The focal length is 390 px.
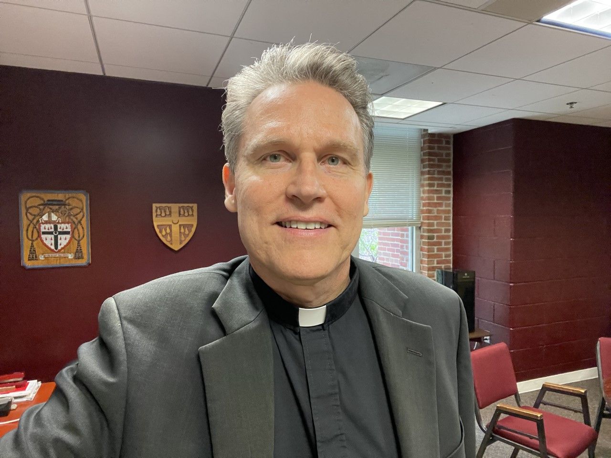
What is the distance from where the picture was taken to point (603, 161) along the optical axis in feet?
14.9

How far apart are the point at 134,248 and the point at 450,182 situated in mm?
3846

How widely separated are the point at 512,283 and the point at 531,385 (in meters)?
1.21

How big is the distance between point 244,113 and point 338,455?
0.82m

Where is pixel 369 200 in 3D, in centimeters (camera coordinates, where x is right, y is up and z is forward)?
(79, 35, 479)

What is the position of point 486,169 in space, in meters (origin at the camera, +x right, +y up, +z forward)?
(2.08, 0.69, 4.46)

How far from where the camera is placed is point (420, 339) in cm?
104

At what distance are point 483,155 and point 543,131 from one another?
0.64m

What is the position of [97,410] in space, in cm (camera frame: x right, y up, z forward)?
(-40, -35, 75)

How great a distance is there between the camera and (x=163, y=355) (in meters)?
0.83

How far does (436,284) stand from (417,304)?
0.15m

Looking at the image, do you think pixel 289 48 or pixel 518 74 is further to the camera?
pixel 518 74

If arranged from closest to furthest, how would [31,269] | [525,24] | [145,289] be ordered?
[145,289] → [525,24] → [31,269]

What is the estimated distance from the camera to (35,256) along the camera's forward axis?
2.72 metres

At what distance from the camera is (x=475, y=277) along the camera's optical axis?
430 cm

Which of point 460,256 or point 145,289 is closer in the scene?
point 145,289

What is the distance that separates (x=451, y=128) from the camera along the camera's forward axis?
4.59 metres

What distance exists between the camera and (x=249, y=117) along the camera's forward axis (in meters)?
0.92

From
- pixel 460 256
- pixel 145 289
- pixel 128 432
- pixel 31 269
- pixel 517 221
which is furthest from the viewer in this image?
pixel 460 256

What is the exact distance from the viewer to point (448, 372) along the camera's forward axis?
3.62 ft

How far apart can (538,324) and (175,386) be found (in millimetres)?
4558

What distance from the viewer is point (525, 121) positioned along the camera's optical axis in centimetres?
415
